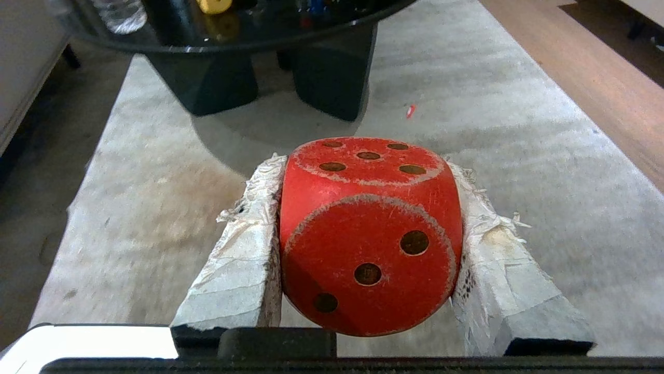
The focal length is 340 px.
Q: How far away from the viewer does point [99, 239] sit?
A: Approximately 84.5 centimetres
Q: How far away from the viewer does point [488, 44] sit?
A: Approximately 127.1 centimetres
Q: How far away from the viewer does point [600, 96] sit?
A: Approximately 106.6 centimetres
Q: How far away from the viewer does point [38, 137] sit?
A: Approximately 109.0 centimetres
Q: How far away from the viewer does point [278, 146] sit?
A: Approximately 99.3 centimetres
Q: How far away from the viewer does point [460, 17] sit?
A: Approximately 139.9 centimetres
